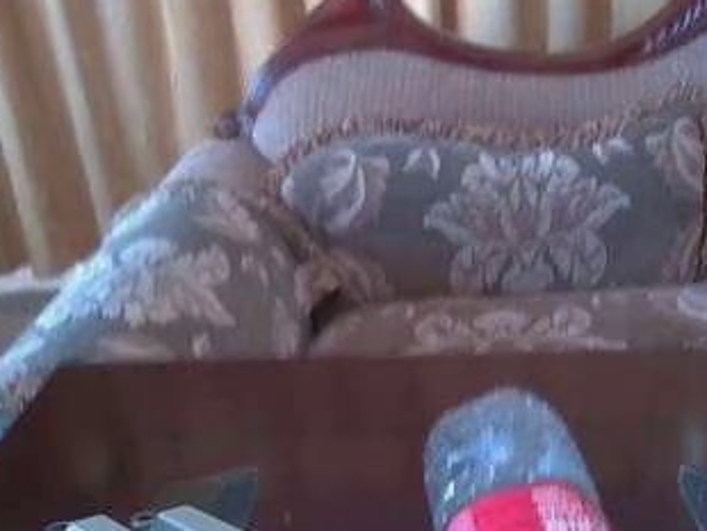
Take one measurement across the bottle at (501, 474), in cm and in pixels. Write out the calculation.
Real size: about 6.5 cm
Endpoints: (424, 477), (589, 472)
Apparent size = sqrt((589 - 424)^2 + (477 - 472)^2) = 165 px
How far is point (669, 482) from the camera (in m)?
0.40
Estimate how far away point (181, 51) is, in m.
2.20
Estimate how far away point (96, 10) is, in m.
2.14
